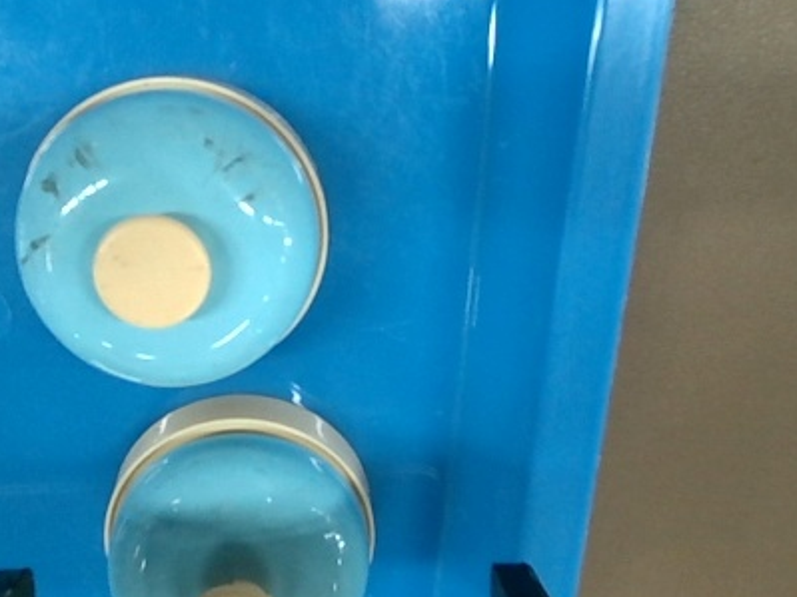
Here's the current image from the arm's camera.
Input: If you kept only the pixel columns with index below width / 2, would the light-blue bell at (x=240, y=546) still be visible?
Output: Yes.
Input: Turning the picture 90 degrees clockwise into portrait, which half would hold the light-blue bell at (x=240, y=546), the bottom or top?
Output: Top.
